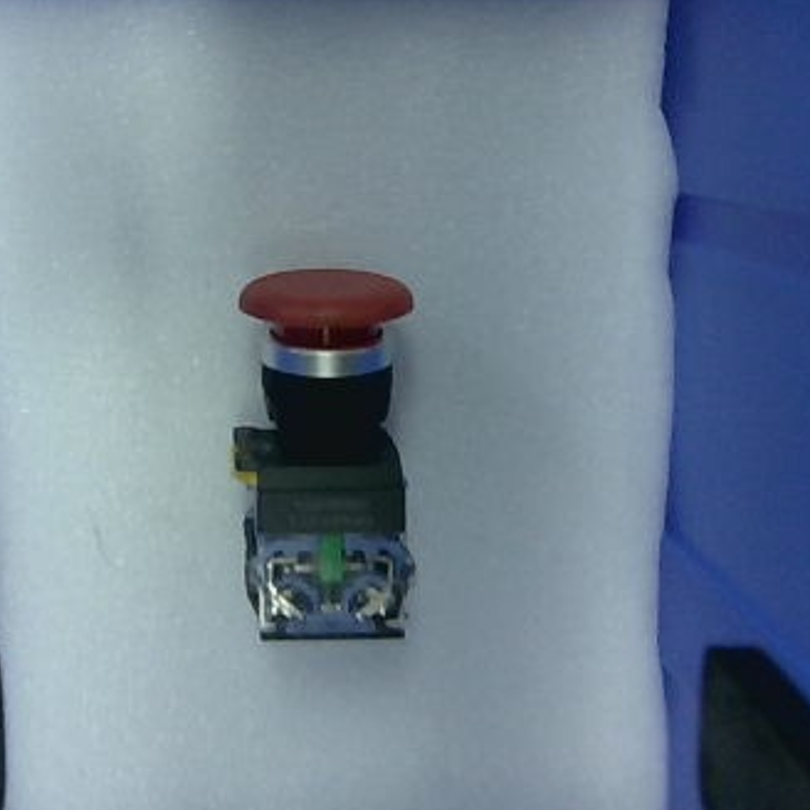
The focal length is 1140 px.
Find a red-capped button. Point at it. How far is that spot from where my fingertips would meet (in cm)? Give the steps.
Where the fingertips would meet: pixel (361, 668), depth ≈ 16.0 cm
Red-capped button: pixel (319, 309), depth ≈ 24.4 cm
Forward = object depth - fingertip depth = 24.4 - 16.0 = 8.4 cm
Right of the fingertips ≈ -0.3 cm
Down from the fingertips ≈ -4.6 cm
Straight-line distance = √(forward² + right² + down²) = √(8.4² + (-0.3)² + (-4.6)²) = 9.6 cm
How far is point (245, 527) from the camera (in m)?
0.27
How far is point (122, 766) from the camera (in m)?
0.28
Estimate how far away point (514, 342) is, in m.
0.27
